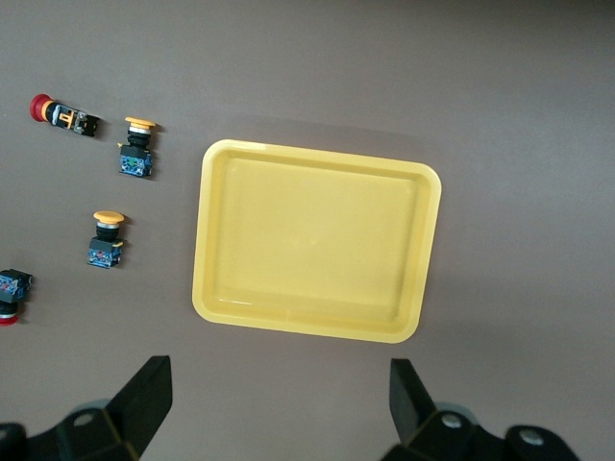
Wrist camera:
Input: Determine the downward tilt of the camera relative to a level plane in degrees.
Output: 81 deg
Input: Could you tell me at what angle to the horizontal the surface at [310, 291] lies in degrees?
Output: 0 deg
